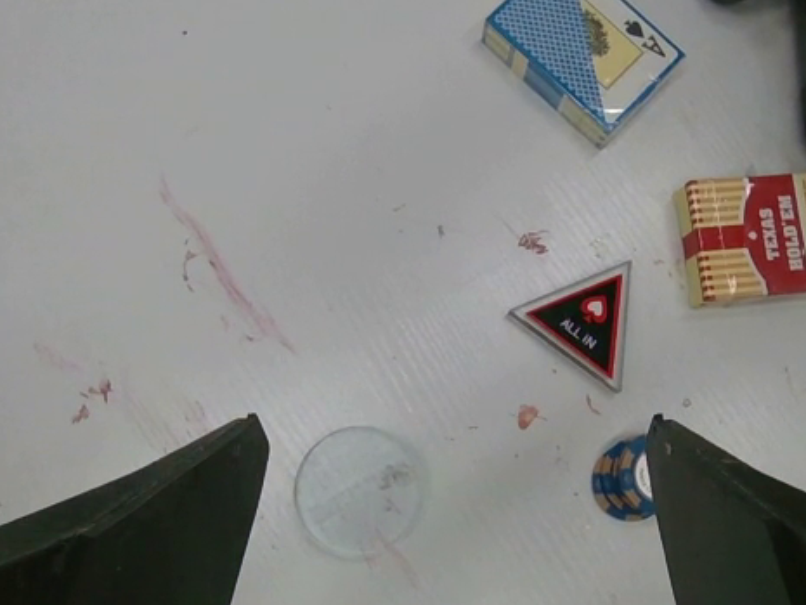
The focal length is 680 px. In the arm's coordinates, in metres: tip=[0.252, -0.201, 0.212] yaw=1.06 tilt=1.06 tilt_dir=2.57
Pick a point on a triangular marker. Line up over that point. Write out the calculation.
Triangular marker: at (579, 318)
Going straight down, the gripper lands at: (427, 458)
Gap right in the picture ≈ 0.077 m
Gap up in the picture ≈ 0.071 m
Picture right, in the arm's axes = (cos(yaw), sin(yaw)) = (cos(1.06), sin(1.06)) = (0.489, 0.872)
Picture up, in the arm's axes = (-sin(yaw), cos(yaw)) = (-0.872, 0.489)
Move = gap right · picture right + gap up · picture up = 0.077 · (0.489, 0.872) + 0.071 · (-0.872, 0.489) = (-0.024, 0.102) m
Target = tip + move = (0.252, -0.201) + (-0.024, 0.102) = (0.228, -0.099) m
Length of the move = √((-0.024)² + 0.102²) = 0.105 m
Lined up already (within 0.02 m)? 0.105 ≥ 0.02, so no
